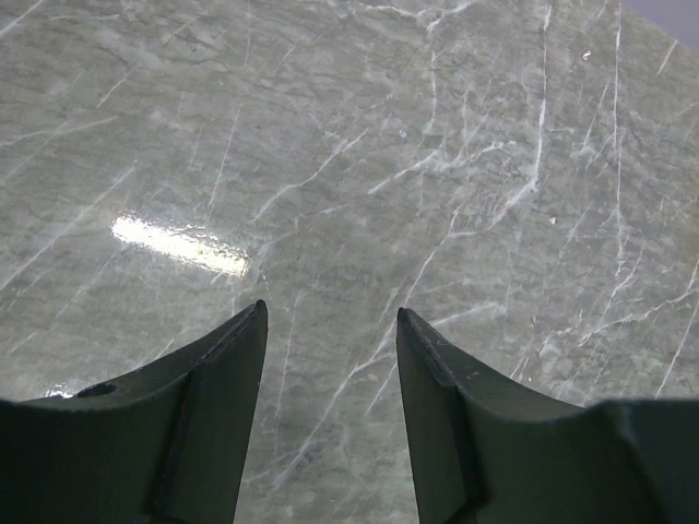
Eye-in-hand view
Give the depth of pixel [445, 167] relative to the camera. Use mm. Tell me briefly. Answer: Relative to the camera, pixel [445, 167] sits at a depth of 395 millimeters.
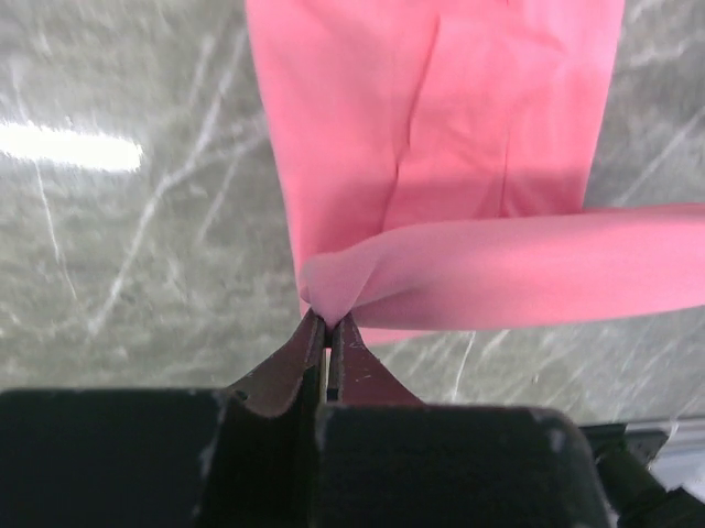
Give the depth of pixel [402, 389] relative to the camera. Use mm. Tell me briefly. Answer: Relative to the camera, pixel [402, 389] sits at a depth of 79 millimeters.
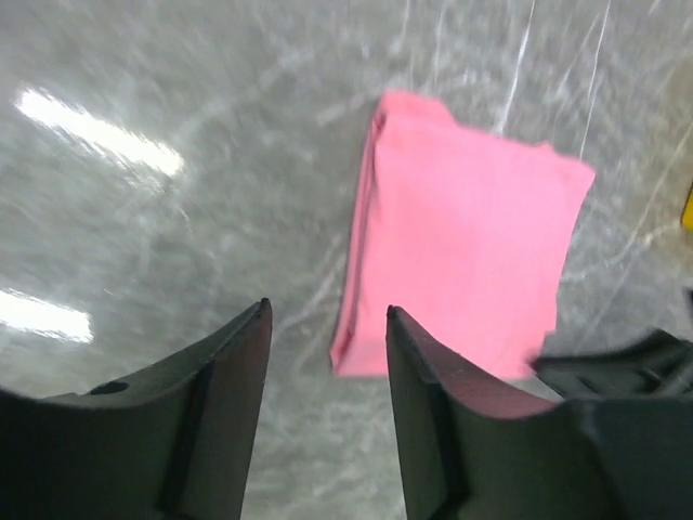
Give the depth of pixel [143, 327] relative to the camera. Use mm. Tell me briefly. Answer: Relative to the camera, pixel [143, 327] sits at a depth of 274 millimeters.
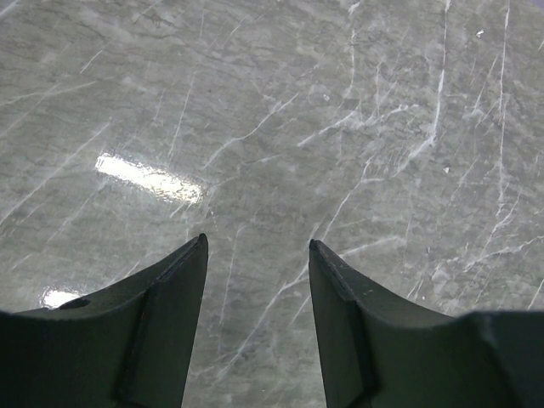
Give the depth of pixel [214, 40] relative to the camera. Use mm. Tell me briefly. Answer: Relative to the camera, pixel [214, 40] sits at a depth of 338 millimeters.
